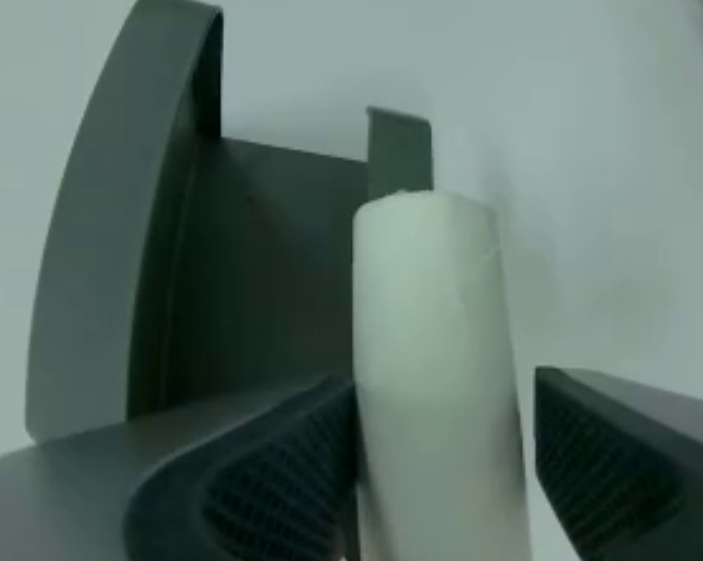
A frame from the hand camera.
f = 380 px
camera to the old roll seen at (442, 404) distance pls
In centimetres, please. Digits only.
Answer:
8.9
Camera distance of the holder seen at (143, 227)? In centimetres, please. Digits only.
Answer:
8.4
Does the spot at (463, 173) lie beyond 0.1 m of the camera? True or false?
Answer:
True
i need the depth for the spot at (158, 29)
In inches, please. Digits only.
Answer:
3.4
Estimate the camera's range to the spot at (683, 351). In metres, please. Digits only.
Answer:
0.254
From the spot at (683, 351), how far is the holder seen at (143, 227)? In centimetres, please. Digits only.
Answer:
37.3
